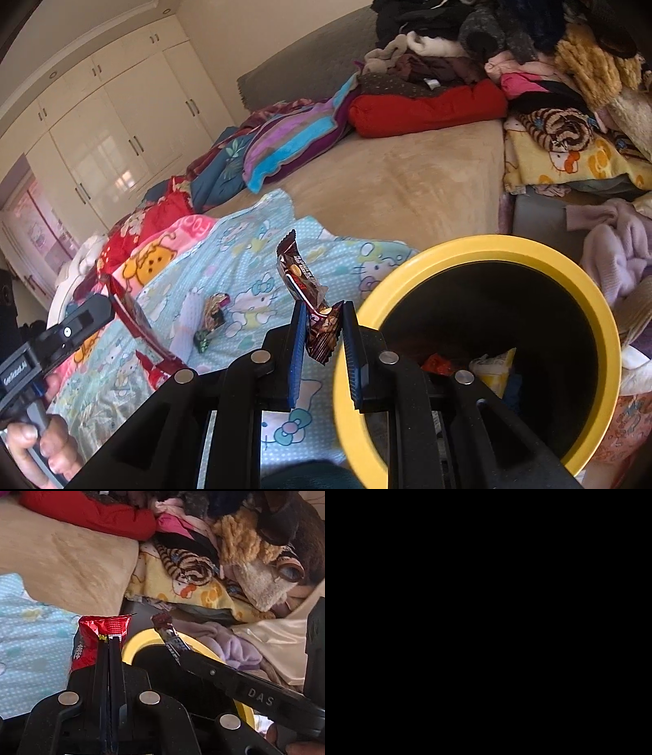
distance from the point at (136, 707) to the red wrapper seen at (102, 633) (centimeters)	5.6
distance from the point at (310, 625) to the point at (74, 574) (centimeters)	47.9
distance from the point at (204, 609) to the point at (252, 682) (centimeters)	83.9
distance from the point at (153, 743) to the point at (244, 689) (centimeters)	12.3
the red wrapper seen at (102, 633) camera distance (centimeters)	12.8
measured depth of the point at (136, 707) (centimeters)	8.3
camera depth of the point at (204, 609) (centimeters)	100.3
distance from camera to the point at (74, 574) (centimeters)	53.7
